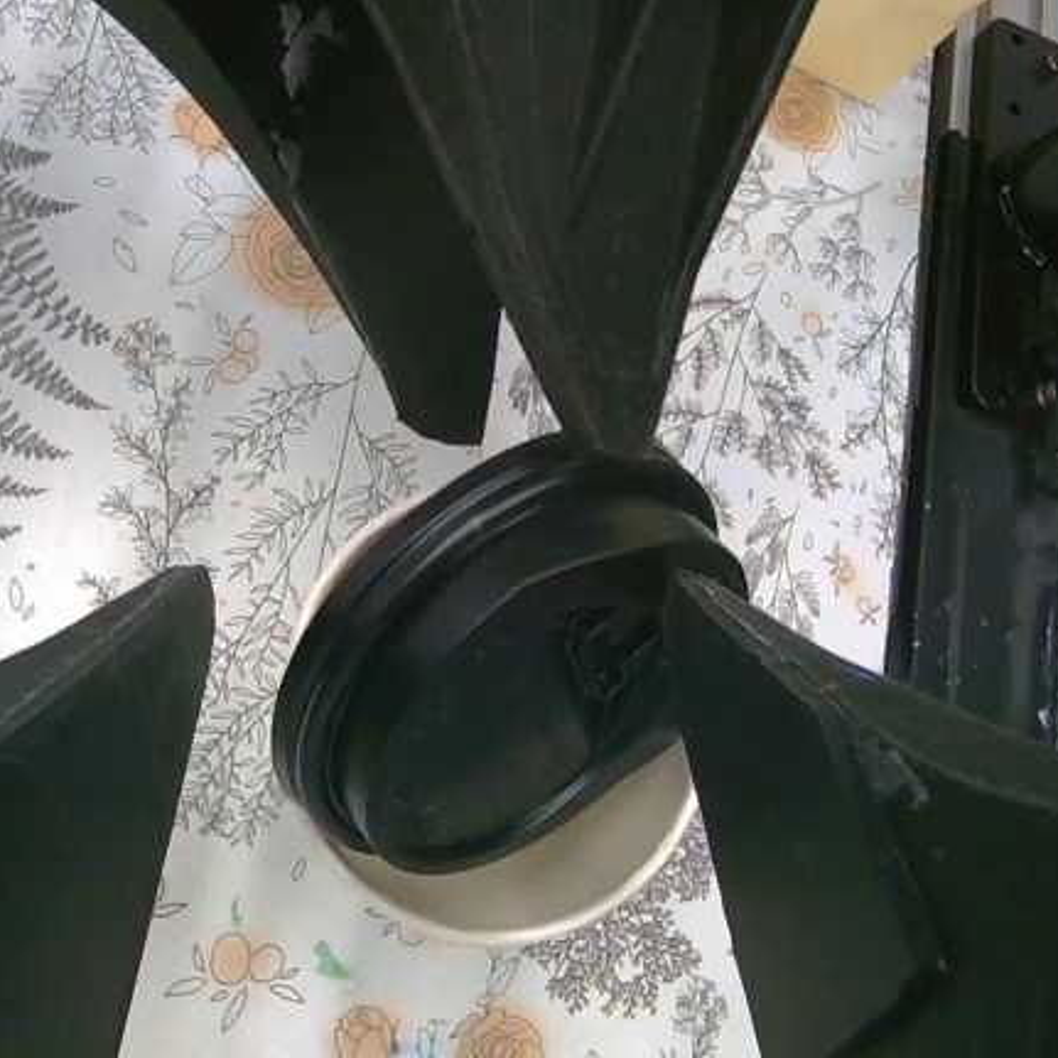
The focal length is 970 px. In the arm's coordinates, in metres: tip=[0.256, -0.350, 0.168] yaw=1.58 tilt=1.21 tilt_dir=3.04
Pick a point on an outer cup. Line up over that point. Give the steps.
Outer cup: at (578, 872)
Spot straight below the gripper: (438, 594)
Error right in the picture ≈ 0.040 m
Error up in the picture ≈ -0.044 m
Picture right, in the arm's axes = (cos(yaw), sin(yaw)) = (cos(1.58), sin(1.58)) = (-0.009, 1.000)
Picture up, in the arm's axes = (-sin(yaw), cos(yaw)) = (-1.000, -0.009)
Move = error right × picture right + error up × picture up = 0.040 × (-0.009, 1.000) + (-0.044) × (-1.000, -0.009) = (0.044, 0.040) m
Target = tip + move = (0.256, -0.350) + (0.044, 0.040) = (0.300, -0.310) m
Length of the move = √(0.044² + 0.040²) = 0.059 m
Already lined up (within 0.02 m)? 0.059 ≥ 0.02, so no
